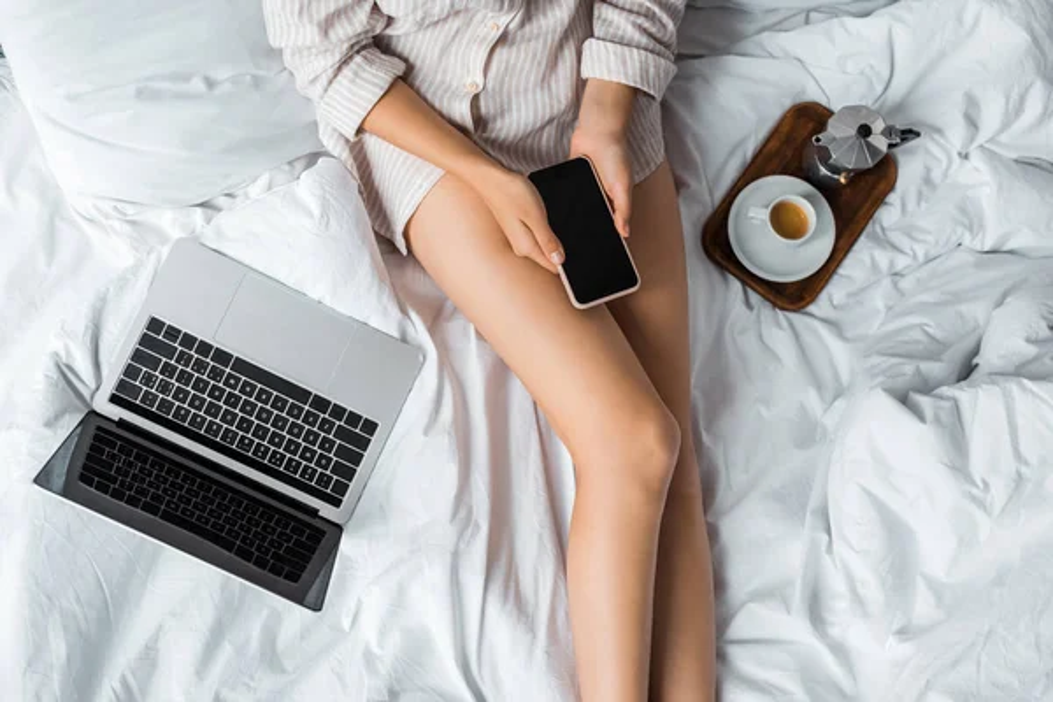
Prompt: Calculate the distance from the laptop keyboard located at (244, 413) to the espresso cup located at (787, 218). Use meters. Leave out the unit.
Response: 0.66

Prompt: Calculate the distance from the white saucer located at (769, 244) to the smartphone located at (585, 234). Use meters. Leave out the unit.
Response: 0.29

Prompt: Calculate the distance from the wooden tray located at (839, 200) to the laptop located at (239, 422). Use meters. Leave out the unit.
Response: 0.74

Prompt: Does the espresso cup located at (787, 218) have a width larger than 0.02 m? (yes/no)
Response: Yes

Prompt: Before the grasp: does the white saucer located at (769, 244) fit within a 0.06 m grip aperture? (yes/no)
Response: No

